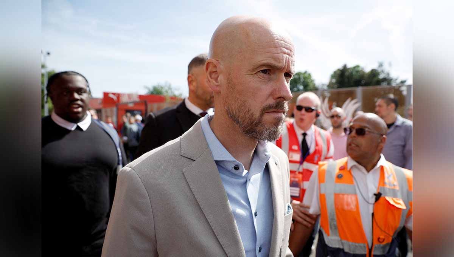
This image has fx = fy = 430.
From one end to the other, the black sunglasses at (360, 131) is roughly 0.18 metres.
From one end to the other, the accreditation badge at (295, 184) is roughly 0.16 metres.
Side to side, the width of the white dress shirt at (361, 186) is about 0.49 metres.
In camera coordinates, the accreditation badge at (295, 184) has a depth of 2.63 metres.
